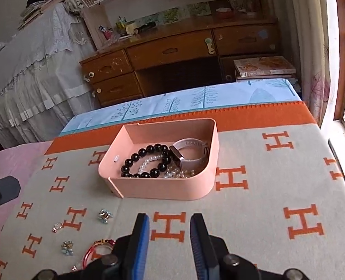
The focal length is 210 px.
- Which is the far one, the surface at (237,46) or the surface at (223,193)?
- The surface at (237,46) is further.
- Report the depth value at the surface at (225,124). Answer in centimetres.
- It's about 39.0 centimeters away.
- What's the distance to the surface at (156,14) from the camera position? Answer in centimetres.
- 141.1 centimeters from the camera.
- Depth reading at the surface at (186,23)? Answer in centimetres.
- It's about 118.1 centimeters away.
